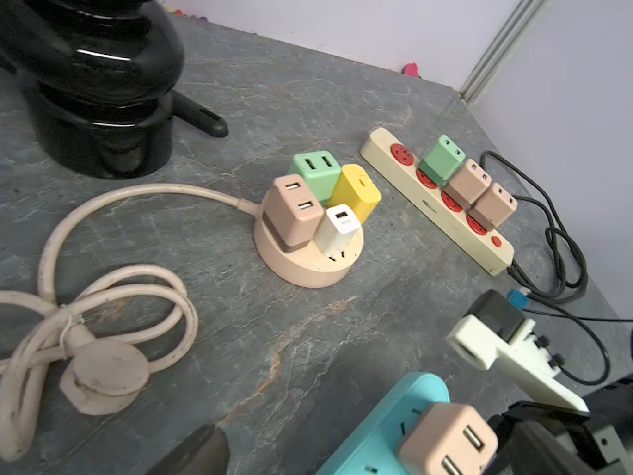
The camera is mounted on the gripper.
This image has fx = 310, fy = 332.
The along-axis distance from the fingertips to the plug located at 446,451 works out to 3.1 centimetres.
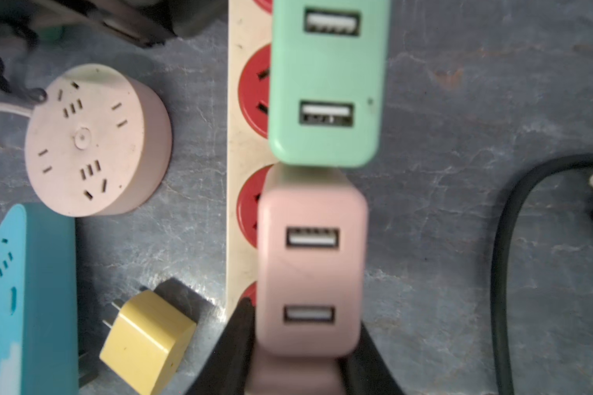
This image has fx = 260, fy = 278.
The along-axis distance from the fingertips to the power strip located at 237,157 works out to 2.9 centimetres.
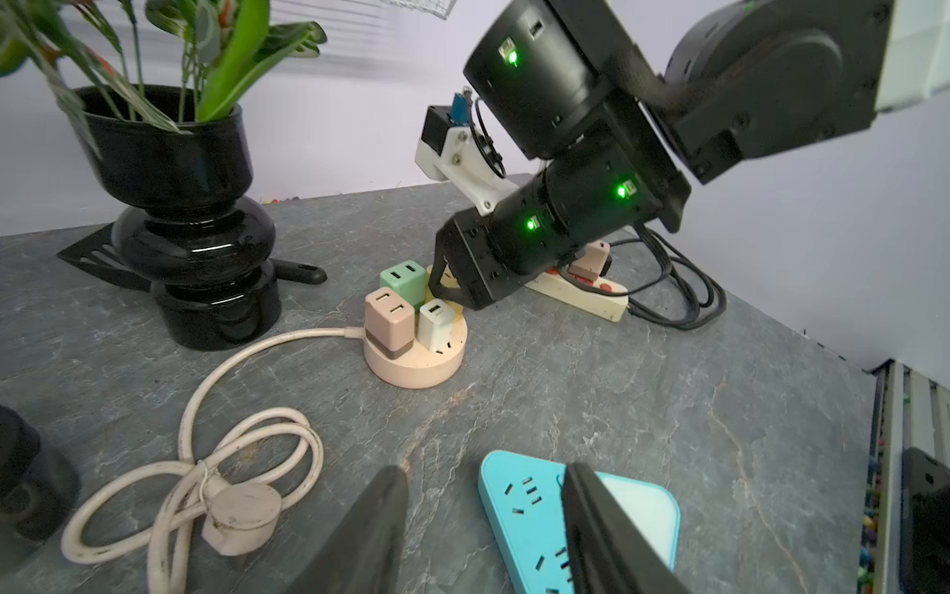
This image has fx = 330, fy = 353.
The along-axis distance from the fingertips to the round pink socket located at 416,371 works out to 17.1 centimetres.
